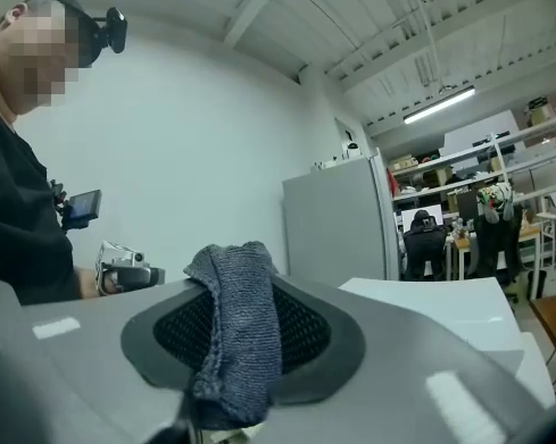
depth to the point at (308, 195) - 84.5 centimeters
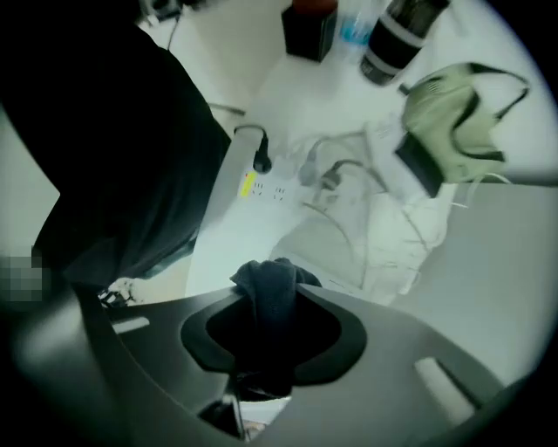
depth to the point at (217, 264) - 32.7 centimeters
